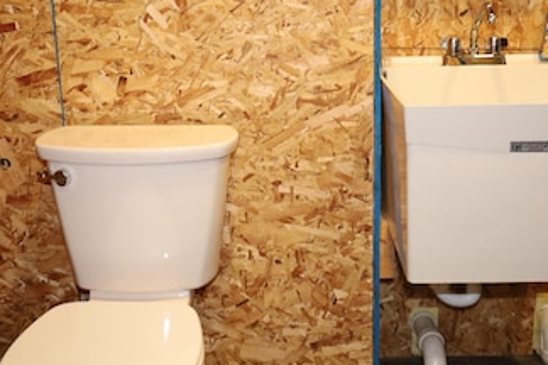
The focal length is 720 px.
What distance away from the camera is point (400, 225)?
1.86m

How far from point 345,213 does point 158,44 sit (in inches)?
26.6

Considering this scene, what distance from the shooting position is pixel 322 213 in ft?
6.49

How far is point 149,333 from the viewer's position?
1.61 metres

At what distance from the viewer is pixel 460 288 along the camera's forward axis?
2.18 meters

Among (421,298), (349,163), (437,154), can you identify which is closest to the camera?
(437,154)

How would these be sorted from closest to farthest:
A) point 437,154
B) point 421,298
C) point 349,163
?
point 437,154
point 349,163
point 421,298

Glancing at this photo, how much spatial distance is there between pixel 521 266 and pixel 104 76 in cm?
115

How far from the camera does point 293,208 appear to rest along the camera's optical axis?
1.97m

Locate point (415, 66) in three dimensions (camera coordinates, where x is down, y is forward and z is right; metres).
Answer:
(-0.33, 2.02, 0.40)

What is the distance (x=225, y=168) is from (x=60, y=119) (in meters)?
0.51

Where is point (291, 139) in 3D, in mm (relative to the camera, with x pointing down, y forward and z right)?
(-116, 1923, 47)

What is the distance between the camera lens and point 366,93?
6.19ft

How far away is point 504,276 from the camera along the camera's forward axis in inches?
68.0

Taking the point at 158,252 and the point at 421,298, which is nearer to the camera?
the point at 158,252

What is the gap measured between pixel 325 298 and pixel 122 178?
0.69 metres

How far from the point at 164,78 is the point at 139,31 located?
0.14 meters

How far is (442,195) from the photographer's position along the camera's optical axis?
1.66 metres

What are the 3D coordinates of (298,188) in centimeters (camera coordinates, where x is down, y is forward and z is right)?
(1, 196, 7)

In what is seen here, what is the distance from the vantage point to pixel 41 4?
6.11ft

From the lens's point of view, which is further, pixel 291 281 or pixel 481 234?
pixel 291 281

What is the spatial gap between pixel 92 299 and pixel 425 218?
2.75 feet
